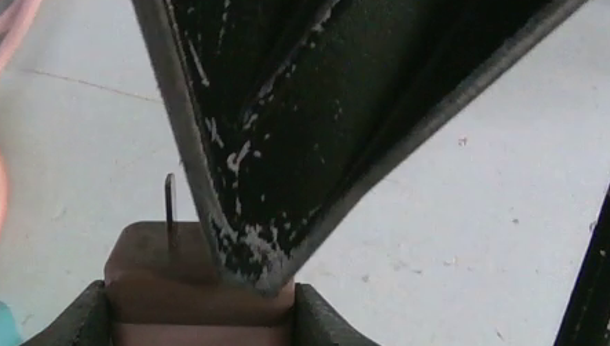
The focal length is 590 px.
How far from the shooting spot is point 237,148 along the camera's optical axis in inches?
3.55

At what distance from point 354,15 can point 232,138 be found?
0.024m

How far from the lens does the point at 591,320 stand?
0.295m

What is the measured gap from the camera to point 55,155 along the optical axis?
0.277 meters

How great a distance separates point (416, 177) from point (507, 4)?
212 millimetres

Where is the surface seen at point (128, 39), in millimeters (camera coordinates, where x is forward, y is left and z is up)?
(286, 86, 65)

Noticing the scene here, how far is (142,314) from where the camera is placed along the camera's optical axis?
123 mm

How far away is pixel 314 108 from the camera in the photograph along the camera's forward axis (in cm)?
9.0

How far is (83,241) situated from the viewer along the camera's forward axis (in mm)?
275

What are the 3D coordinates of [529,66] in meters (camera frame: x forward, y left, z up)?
(0.304, -0.104, 0.049)

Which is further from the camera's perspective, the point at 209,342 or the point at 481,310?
the point at 481,310

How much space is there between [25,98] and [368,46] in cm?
24.1

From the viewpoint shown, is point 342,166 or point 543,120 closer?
point 342,166

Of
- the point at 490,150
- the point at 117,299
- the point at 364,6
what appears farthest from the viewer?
the point at 490,150

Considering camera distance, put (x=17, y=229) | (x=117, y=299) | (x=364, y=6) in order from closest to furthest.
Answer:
(x=364, y=6)
(x=117, y=299)
(x=17, y=229)

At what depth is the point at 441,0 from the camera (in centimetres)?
8.7

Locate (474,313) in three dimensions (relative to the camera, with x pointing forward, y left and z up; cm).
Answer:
(29.0, -7.9, -6.7)

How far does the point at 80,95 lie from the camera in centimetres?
28.1

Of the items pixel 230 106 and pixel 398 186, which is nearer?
pixel 230 106

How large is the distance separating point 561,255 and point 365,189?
0.753 feet

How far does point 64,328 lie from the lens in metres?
0.101
